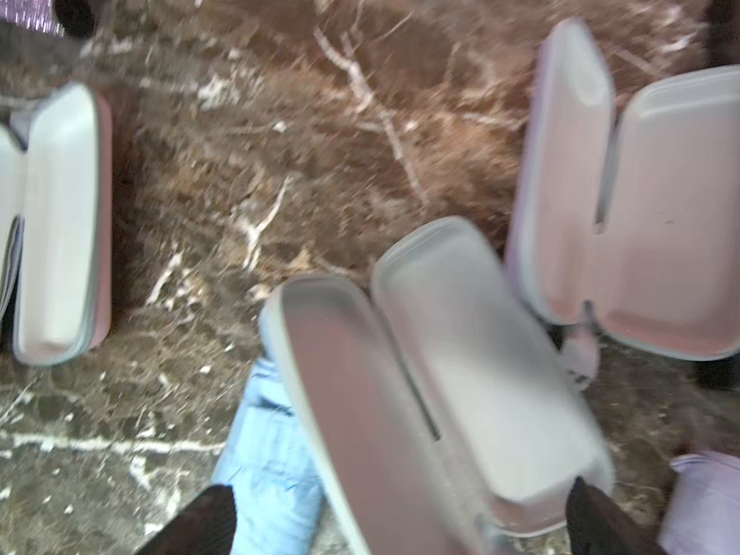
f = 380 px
Moving the light blue umbrella at pixel (267, 465) over to the lilac umbrella at pixel (739, 528) requires a horizontal shift in the frame to the right.
The lilac umbrella at pixel (739, 528) is the target; the vertical direction the open blue sleeve at pixel (435, 383) needs to travel in the image is down.
From the jaws, the open blue sleeve at pixel (435, 383) is off to the right as seen in the photo.
